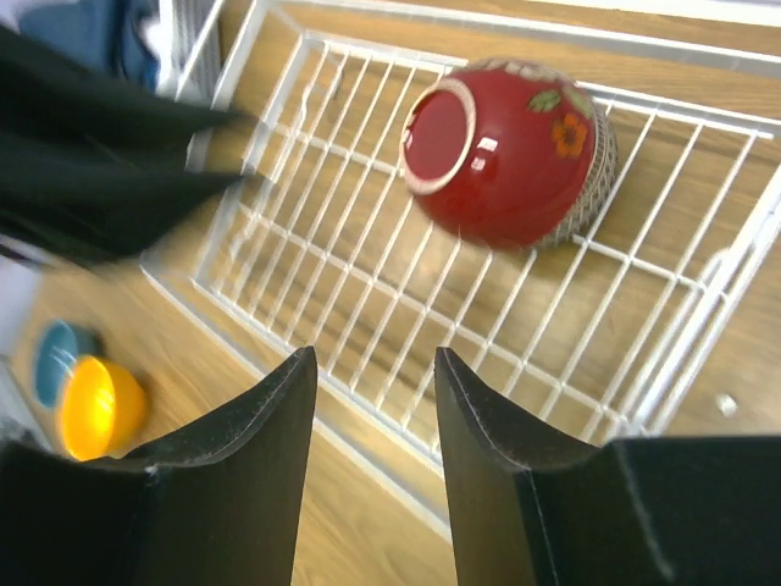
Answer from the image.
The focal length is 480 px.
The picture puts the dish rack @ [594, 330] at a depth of 0.32 m.
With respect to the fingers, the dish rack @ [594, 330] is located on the right.
